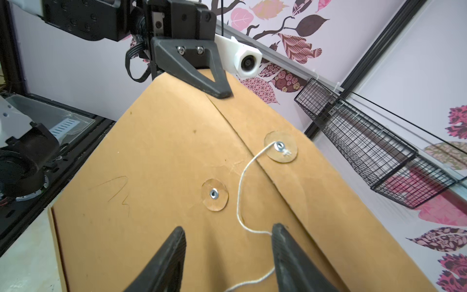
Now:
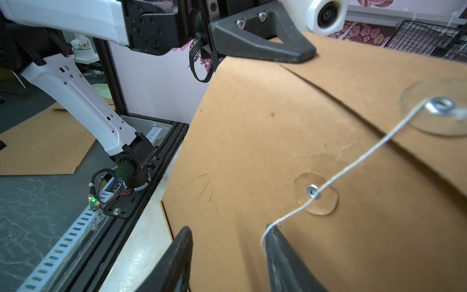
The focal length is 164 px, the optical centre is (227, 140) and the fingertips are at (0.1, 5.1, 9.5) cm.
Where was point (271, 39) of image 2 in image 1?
[204, 72]
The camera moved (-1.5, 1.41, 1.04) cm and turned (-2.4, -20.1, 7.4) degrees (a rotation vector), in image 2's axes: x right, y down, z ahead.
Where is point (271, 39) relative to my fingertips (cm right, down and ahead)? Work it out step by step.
Match in image 1: (204, 72)
Lens distortion: small, but non-square pixels can throw off triangulation
Depth ≈ 13.5 cm
Right of the camera ≈ 3.6 cm
Down from the camera ≈ -7.8 cm
Offset = (right, down, depth) - fingertips = (3.6, -7.8, 13.5) - (0.1, 5.1, 9.5) = (3.5, -12.9, 4.0) cm
Is that point where the fingertips would close? no
